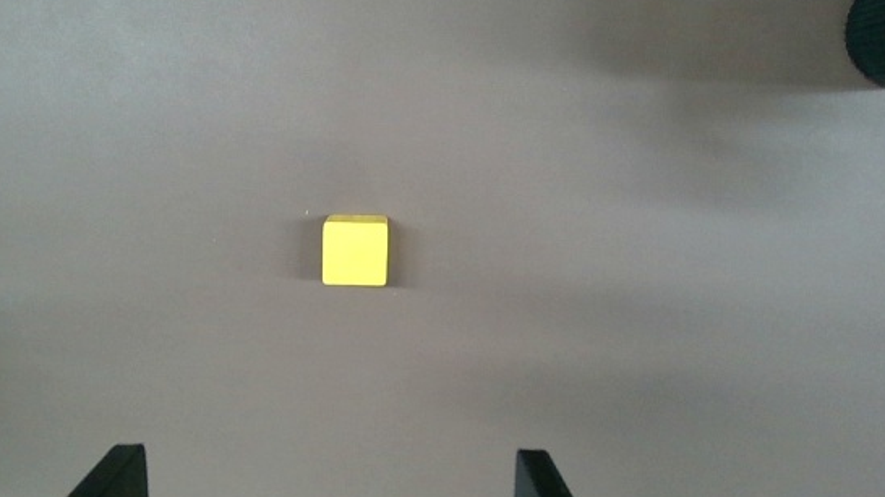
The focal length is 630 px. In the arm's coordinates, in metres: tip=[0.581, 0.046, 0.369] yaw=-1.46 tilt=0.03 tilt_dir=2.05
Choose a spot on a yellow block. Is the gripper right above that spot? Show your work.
Yellow block: at (354, 251)
Going straight down, the gripper lands at: (370, 261)
Error right in the image ≈ -0.013 m
Error up in the image ≈ 0.009 m
Image right, in the arm's axes = (cos(yaw), sin(yaw)) = (cos(-1.46), sin(-1.46)) = (0.111, -0.994)
Image up, in the arm's axes = (-sin(yaw), cos(yaw)) = (0.994, 0.111)
Move = error right · image right + error up · image up = -0.013 · (0.111, -0.994) + 0.009 · (0.994, 0.111) = (0.008, 0.014) m
Goal = tip + move = (0.581, 0.046) + (0.008, 0.014) = (0.589, 0.060) m
Length of the move = √(0.008² + 0.014²) = 0.016 m
Lined up (within 0.02 m)? 0.016 < 0.02, so yes
